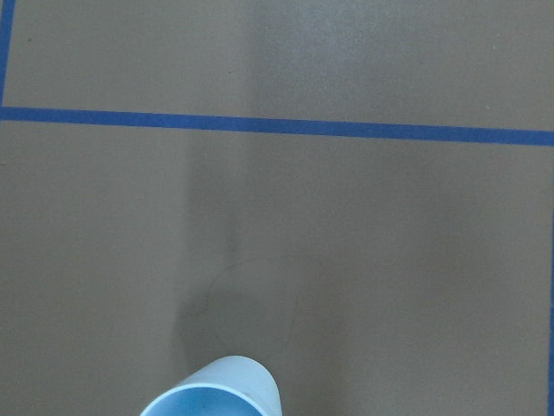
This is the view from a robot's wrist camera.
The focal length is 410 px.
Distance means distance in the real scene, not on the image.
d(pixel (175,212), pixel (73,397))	14.7 centimetres
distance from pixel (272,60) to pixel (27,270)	23.1 centimetres
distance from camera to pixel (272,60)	29.0 centimetres
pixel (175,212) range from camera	28.8 centimetres
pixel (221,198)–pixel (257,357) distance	11.1 centimetres
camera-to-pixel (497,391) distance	26.5 centimetres
